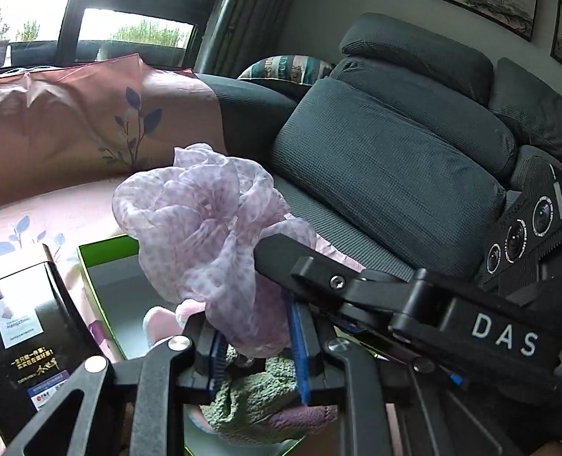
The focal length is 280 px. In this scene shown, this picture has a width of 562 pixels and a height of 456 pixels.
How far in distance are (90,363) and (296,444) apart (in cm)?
16.6

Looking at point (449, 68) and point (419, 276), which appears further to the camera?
point (449, 68)

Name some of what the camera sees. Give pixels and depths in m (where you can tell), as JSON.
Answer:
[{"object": "white label", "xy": [21, 321]}, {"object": "green-walled box", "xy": [100, 283], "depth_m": 0.277}]

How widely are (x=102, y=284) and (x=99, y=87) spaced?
41.0 centimetres

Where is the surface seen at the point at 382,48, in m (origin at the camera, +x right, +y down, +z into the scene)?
(0.352, -0.601, 0.757)

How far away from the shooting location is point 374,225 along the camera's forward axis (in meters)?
0.669

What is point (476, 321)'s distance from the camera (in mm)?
50

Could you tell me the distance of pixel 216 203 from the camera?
11.9 centimetres

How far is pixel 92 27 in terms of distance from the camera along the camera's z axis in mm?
733

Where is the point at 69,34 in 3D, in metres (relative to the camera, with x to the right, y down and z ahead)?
(-0.810, -0.751, 0.643)

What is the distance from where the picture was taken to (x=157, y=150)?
0.547 metres

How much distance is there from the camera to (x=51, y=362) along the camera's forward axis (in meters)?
0.101

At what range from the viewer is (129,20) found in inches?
33.35

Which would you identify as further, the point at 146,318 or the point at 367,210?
the point at 367,210

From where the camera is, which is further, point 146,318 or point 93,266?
point 93,266

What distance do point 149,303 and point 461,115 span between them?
0.912 meters

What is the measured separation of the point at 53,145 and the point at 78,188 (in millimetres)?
104

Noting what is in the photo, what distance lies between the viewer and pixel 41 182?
36.7 cm
